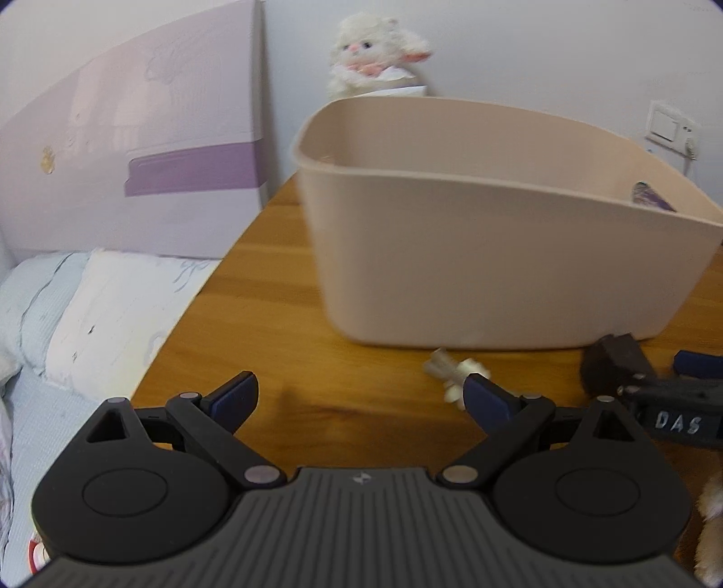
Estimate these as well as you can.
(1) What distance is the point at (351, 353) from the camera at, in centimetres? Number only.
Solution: 21.0
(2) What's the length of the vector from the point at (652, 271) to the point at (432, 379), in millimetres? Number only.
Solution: 147
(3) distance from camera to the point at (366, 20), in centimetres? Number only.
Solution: 38.9
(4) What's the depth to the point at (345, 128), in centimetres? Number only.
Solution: 26.9
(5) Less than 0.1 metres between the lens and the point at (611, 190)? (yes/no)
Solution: no
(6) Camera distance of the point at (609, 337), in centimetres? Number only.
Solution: 17.0
